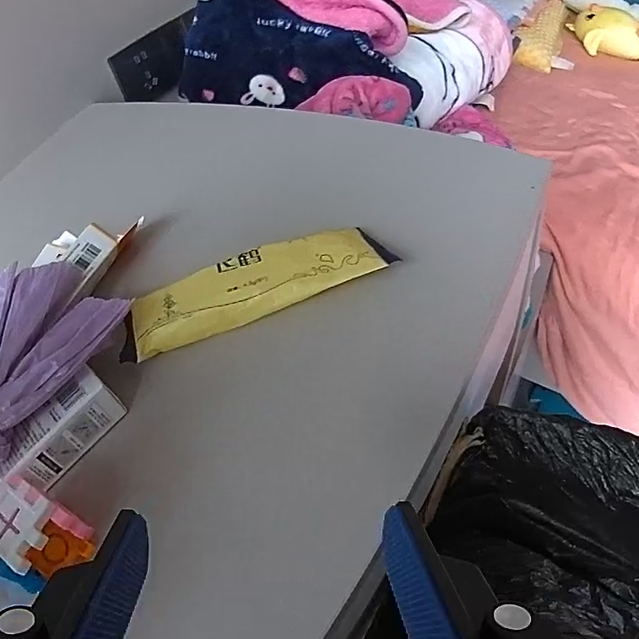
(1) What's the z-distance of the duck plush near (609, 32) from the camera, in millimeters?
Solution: 808
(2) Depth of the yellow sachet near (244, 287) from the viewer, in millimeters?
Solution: 257
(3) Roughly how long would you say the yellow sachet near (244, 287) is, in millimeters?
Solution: 136
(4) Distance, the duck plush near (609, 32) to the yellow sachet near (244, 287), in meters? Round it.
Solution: 1.28
